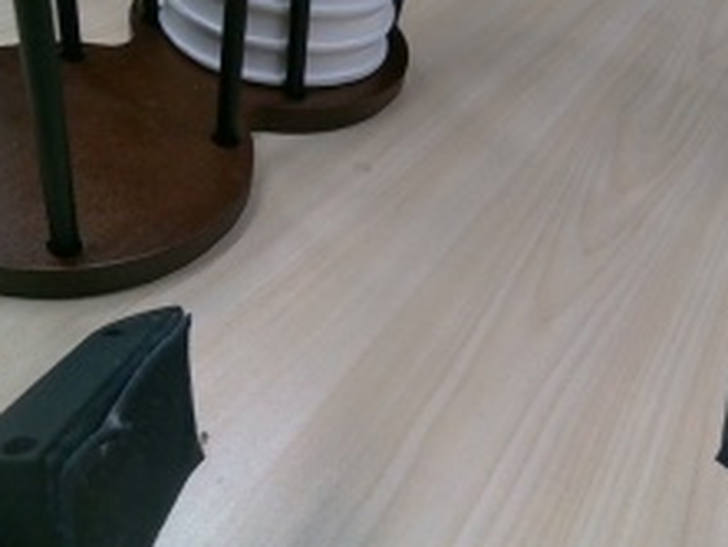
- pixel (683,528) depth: 18 centimeters
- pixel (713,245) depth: 27 centimeters
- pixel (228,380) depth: 18 centimeters
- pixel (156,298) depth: 20 centimeters
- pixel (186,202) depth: 21 centimeters
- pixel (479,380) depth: 20 centimeters
